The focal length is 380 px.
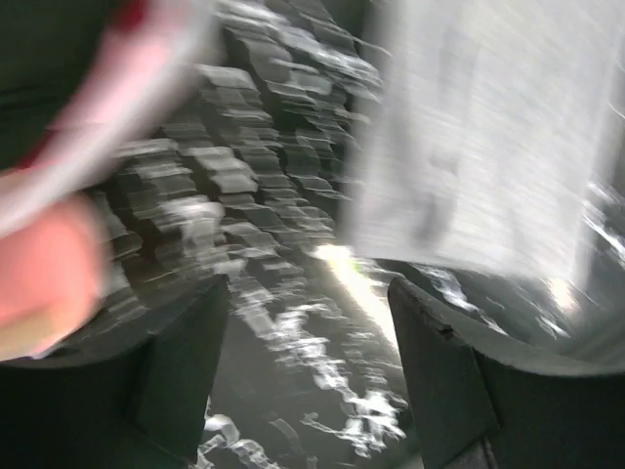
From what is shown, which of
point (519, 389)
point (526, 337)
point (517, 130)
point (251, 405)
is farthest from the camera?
point (251, 405)

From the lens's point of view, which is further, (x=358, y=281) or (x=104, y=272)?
(x=104, y=272)

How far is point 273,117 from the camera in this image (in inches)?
13.15

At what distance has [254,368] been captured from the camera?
37.3cm

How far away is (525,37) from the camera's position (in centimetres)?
29.0

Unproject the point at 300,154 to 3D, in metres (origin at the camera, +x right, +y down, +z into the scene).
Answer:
(-0.012, -0.073, 0.335)

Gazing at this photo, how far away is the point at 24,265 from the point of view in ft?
1.190

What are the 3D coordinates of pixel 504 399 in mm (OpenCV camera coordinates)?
(32, 27, 63)

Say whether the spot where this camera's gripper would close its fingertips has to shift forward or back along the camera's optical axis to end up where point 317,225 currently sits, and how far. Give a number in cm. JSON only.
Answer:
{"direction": "forward", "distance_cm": 19.3}

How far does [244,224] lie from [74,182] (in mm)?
165

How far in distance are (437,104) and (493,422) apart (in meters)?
0.290

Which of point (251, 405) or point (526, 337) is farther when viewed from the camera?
point (251, 405)

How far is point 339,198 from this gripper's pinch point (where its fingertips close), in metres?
0.195

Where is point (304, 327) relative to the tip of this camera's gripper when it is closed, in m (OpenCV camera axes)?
(-0.007, 0.065, 0.209)

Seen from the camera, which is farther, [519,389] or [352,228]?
[352,228]

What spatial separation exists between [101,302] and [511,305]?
395 mm

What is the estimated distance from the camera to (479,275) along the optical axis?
326mm

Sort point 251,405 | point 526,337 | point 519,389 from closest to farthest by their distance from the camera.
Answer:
point 519,389, point 526,337, point 251,405

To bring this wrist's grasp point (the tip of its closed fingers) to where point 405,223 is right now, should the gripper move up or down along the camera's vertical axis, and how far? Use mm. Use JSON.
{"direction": "up", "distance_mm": 32}

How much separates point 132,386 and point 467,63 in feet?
1.065

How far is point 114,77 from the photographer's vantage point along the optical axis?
0.294m

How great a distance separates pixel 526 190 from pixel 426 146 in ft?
0.292

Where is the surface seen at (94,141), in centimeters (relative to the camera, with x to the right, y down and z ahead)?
(-18.5, -8.1, 31.7)

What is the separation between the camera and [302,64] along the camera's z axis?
32.3 centimetres

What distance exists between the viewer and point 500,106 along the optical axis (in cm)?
30.2

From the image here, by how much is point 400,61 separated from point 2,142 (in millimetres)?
319

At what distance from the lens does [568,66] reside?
0.947ft
